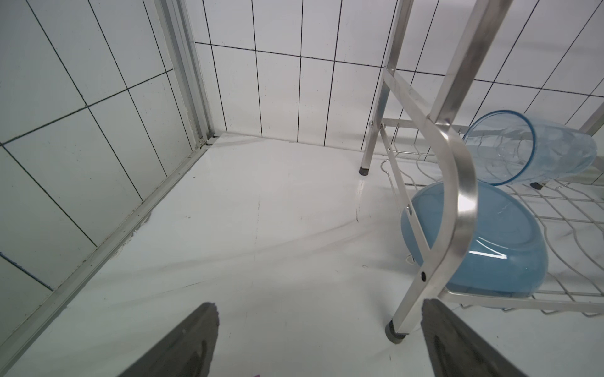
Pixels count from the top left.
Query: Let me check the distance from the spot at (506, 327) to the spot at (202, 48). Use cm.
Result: 54cm
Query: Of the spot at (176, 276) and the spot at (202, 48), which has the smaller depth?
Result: the spot at (176, 276)
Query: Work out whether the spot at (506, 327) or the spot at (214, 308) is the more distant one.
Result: the spot at (506, 327)
